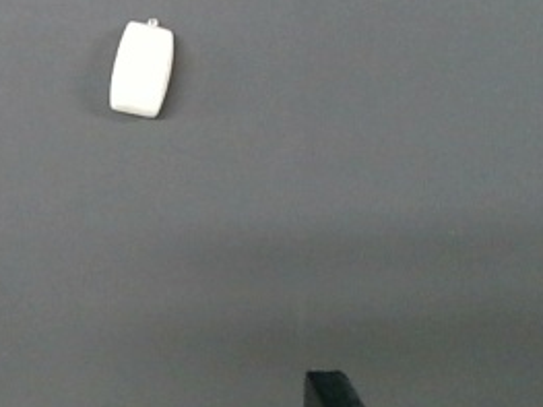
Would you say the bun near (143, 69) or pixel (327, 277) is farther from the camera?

pixel (327, 277)

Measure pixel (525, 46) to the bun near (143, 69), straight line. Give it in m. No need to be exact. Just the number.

0.27

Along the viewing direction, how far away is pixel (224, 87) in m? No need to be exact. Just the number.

0.57

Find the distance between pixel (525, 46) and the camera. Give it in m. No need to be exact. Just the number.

0.59

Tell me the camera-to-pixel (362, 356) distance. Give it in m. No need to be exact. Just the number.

0.63

